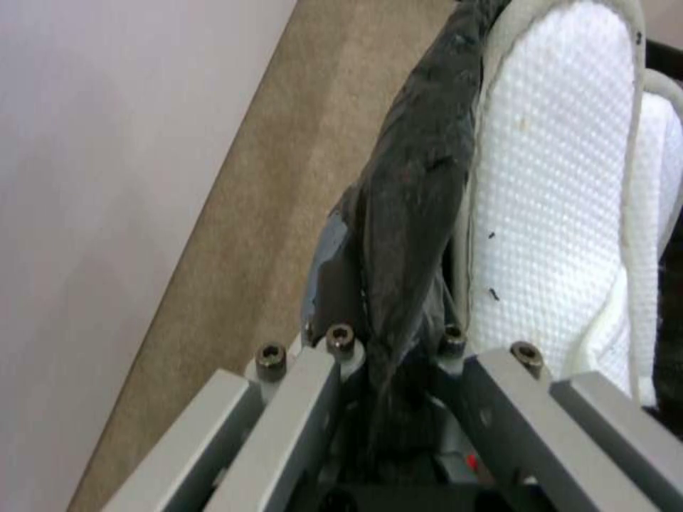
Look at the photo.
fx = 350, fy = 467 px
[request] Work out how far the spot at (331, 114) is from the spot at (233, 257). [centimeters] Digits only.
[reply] 30.3
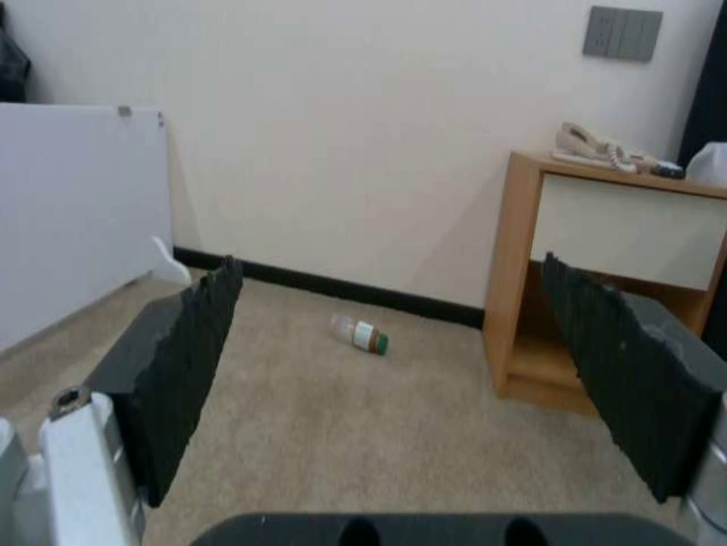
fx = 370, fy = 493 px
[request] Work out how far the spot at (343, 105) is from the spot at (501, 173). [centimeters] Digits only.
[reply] 49.4
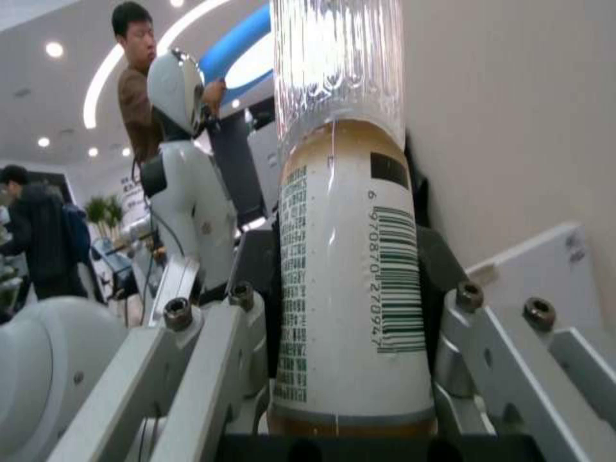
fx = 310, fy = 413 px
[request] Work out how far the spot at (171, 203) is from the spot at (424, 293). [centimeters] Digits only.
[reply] 86.4
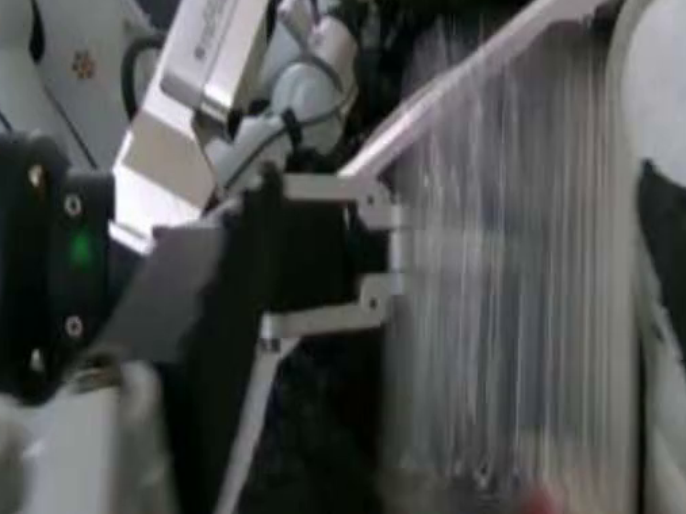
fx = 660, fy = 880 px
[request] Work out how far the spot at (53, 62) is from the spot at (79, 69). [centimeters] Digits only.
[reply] 3.2
